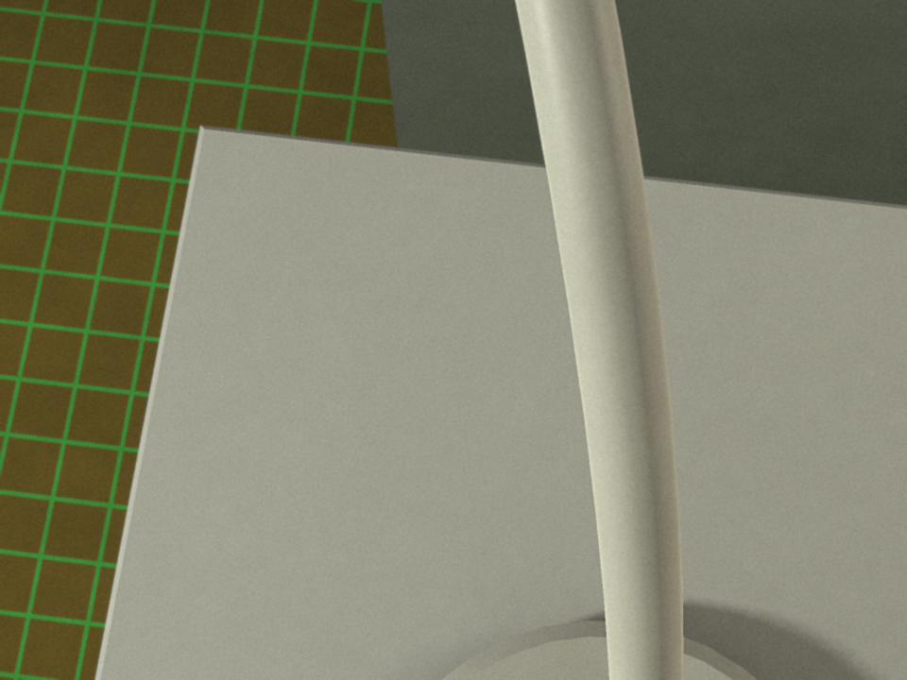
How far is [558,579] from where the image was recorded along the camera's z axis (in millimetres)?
478

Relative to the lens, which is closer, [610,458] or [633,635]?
[610,458]

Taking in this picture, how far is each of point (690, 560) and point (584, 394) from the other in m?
0.273

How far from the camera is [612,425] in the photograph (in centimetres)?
21.5

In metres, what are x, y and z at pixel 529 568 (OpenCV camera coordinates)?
(0.022, 0.065, 0.479)

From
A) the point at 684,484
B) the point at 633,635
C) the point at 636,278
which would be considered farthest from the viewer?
the point at 684,484

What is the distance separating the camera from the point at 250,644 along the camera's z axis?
47.4 centimetres

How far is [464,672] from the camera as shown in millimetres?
455

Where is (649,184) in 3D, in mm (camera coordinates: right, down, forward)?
(60, -48, 513)

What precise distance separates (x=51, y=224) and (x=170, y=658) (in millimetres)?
983

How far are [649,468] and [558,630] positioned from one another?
24.8 centimetres

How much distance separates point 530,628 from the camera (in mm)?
474

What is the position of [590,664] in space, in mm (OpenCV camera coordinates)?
(37, 88, 453)

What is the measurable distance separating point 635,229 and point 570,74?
21 millimetres

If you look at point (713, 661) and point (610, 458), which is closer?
point (610, 458)

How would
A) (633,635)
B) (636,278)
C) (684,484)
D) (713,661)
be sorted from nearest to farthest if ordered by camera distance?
(636,278) → (633,635) → (713,661) → (684,484)

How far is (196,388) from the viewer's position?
0.496 meters

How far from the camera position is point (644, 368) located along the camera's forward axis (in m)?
0.211

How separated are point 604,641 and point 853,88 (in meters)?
0.697

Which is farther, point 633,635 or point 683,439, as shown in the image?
point 683,439

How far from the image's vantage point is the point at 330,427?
1.614ft

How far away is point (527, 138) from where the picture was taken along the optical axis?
1.210 metres
